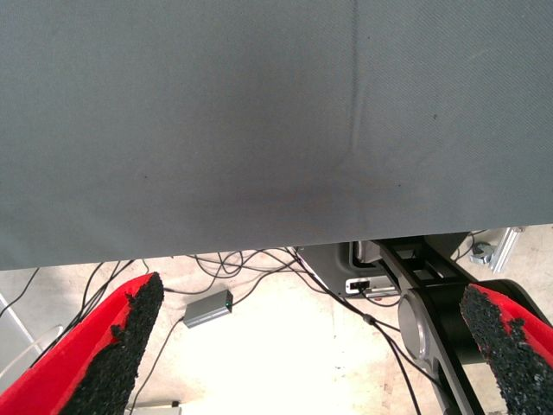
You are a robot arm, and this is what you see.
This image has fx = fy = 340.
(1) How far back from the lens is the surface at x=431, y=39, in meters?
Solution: 0.172 meters
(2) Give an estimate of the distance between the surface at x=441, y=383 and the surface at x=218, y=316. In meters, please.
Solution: 1.045 meters
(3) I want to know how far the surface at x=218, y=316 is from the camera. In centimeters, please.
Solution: 136.7 centimeters
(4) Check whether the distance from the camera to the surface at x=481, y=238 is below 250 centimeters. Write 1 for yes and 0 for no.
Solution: 1
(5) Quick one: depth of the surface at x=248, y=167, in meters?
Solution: 0.202 meters
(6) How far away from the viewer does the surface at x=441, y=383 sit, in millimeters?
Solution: 460 millimeters
